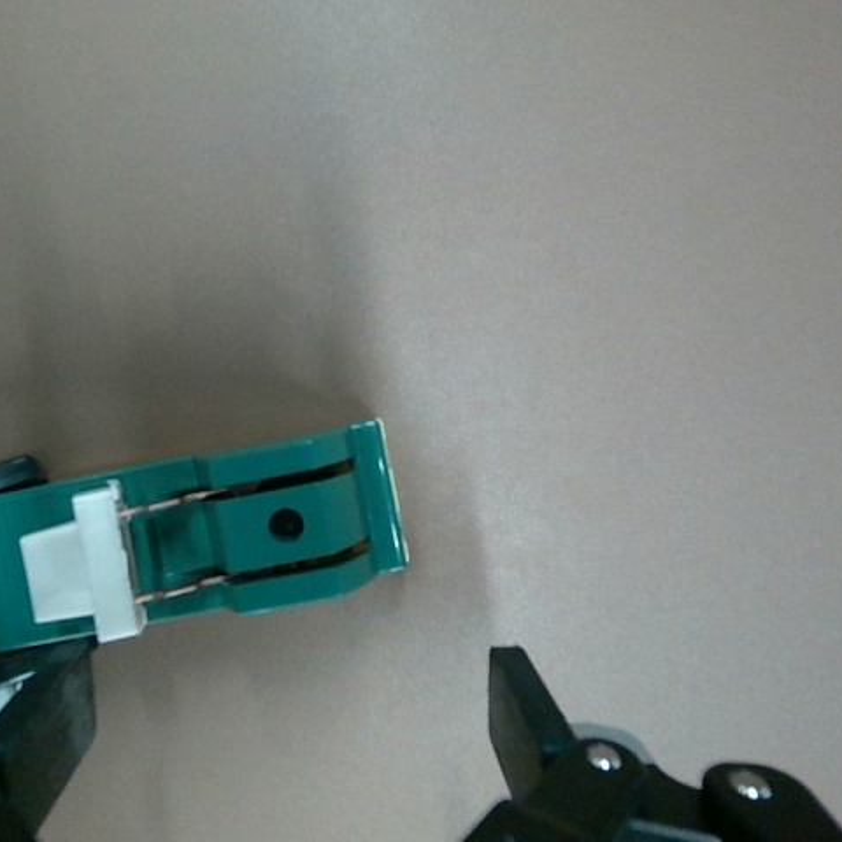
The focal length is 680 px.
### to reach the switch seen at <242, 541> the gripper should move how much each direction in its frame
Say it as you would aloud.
Left twelve millimetres, then up thirty millimetres, then forward nine millimetres

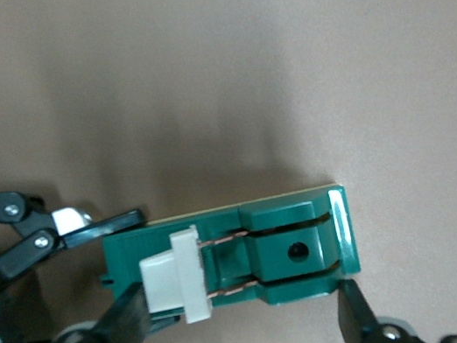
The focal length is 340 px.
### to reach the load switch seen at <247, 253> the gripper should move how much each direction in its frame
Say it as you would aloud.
Right two millimetres, then up twenty-three millimetres, then back eight millimetres

